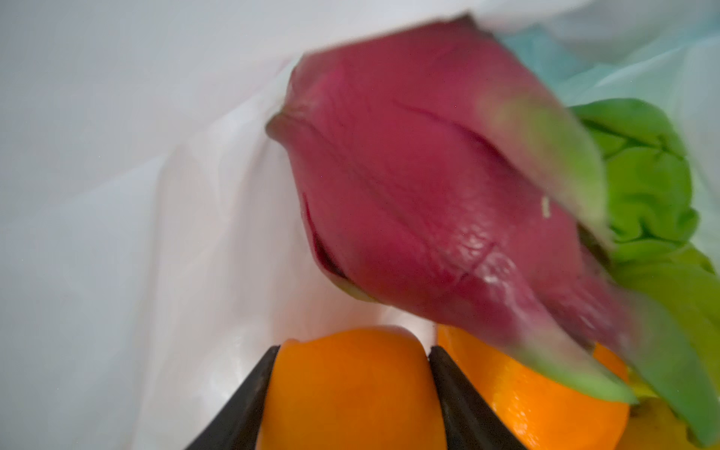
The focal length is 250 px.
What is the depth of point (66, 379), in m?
0.121
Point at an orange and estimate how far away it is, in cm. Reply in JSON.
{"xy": [351, 391], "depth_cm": 7.5}
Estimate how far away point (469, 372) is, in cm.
10.2
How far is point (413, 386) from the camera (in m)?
0.079
